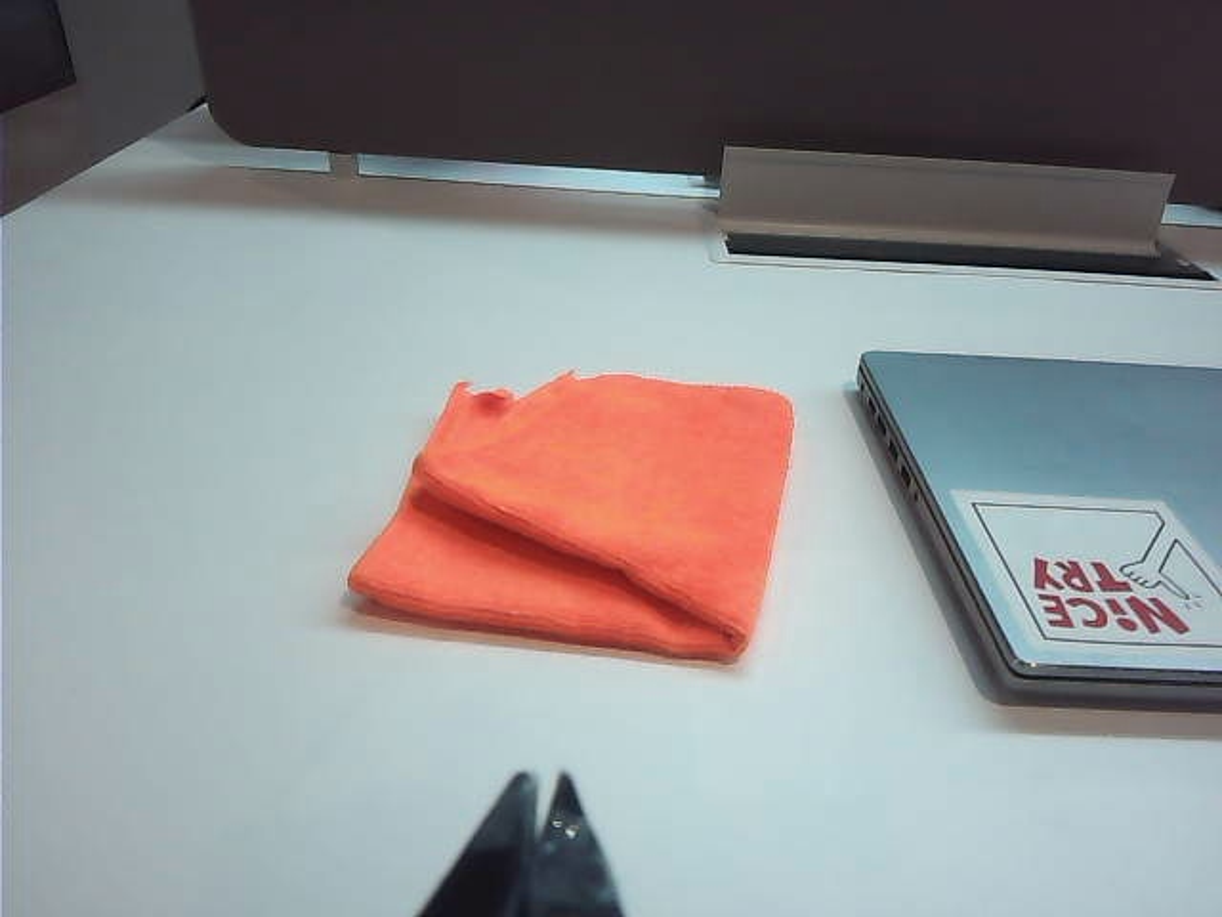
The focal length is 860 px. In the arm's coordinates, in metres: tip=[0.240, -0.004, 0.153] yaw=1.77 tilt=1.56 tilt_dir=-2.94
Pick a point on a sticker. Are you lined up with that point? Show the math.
Sticker: pixel (1100, 574)
Spot straight below the gripper: below the image
Gap right in the image ≈ 0.188 m
Gap up in the image ≈ 0.198 m
Image right, in the arm's axes = (cos(yaw), sin(yaw)) = (cos(1.77), sin(1.77)) = (-0.198, 0.980)
Image up, in the arm's axes = (-sin(yaw), cos(yaw)) = (-0.980, -0.198)
Move = gap right × image right + gap up × image up = 0.188 × (-0.198, 0.980) + 0.198 × (-0.980, -0.198) = (-0.231, 0.145) m
Target = tip + move = (0.240, -0.004) + (-0.231, 0.145) = (0.009, 0.141) m
Length of the move = √((-0.231)² + 0.145²) = 0.273 m
Lined up (within 0.02 m)? 0.273 ≥ 0.02, so no
